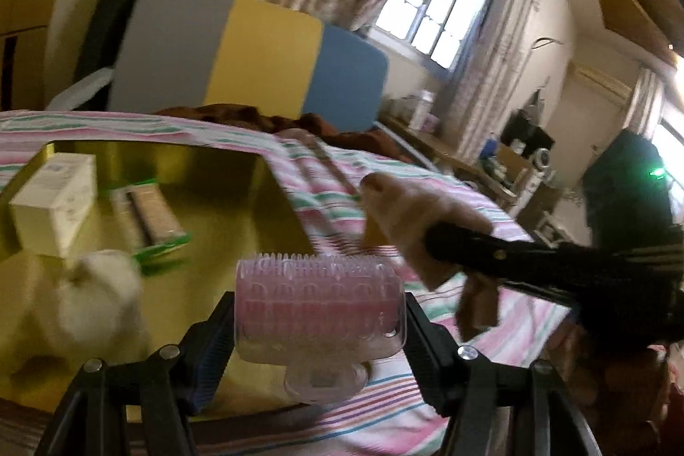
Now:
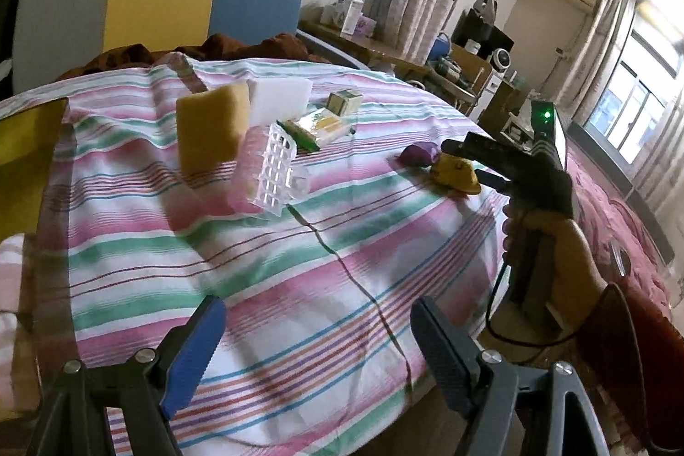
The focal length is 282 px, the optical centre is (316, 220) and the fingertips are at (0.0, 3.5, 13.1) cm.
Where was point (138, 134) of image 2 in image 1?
[312, 205]
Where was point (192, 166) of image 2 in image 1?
[367, 243]
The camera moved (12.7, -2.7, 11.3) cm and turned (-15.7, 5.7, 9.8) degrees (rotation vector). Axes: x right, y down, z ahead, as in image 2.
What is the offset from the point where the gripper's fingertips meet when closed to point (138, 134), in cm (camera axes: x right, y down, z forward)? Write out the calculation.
Same point in image 1: (312, 205)
Lens distortion: too large to triangulate
Depth ~ 22.5 cm
Right of the camera ~ -17.4 cm
Down from the camera ~ -8.4 cm
From the fingertips = (right, down, depth) - fingertips = (-17.4, -8.4, 22.5) - (0.0, 3.5, 13.1) = (-17.4, -11.9, 9.4) cm
Would closing now pinch that exact spot? no
